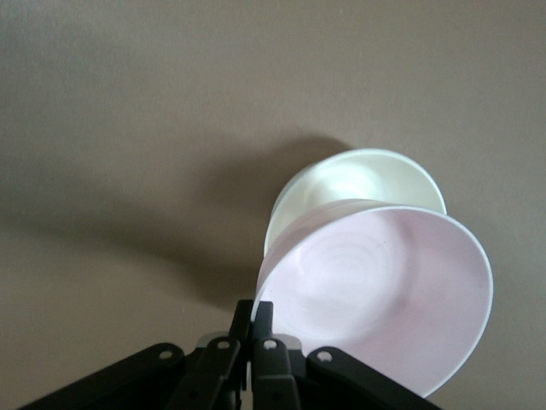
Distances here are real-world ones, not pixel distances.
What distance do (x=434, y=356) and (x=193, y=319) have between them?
5.98 inches

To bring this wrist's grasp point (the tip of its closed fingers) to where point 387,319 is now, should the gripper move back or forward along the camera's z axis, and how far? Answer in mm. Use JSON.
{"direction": "forward", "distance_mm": 20}

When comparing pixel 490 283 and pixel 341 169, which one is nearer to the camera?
pixel 490 283

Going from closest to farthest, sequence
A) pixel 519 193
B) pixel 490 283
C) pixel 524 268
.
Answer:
pixel 490 283, pixel 519 193, pixel 524 268

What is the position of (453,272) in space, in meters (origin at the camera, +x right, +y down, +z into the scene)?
(0.089, 0.032, 0.165)

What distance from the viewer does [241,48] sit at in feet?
0.633

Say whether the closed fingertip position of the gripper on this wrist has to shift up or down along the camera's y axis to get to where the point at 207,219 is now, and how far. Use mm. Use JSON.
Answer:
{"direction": "up", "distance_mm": 55}

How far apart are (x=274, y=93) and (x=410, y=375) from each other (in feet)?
0.568

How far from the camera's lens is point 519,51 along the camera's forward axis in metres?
0.225

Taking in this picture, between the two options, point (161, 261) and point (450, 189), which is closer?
point (161, 261)

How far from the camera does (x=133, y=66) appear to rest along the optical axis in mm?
186

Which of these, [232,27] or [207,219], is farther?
[207,219]

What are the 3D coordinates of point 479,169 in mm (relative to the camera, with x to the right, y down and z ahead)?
(151, -29, 243)

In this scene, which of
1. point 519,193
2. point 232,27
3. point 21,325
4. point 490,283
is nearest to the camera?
point 490,283

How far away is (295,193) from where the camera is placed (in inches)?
8.17

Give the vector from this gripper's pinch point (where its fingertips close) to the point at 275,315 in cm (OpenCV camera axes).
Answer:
(1.0, -0.5, 1.3)

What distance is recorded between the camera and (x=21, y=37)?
0.173 m

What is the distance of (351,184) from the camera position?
0.213 metres

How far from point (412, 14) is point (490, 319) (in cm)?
25.2

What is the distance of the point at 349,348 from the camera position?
185 mm

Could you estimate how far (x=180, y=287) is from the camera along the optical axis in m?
0.223

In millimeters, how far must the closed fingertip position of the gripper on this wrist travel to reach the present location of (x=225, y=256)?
70

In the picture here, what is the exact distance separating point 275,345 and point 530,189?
9.88 inches

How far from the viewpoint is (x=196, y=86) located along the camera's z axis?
0.194 meters

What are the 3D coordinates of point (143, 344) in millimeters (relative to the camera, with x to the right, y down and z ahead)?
(-92, 94, 228)

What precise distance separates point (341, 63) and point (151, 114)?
12.0 centimetres

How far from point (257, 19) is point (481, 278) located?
0.183 m
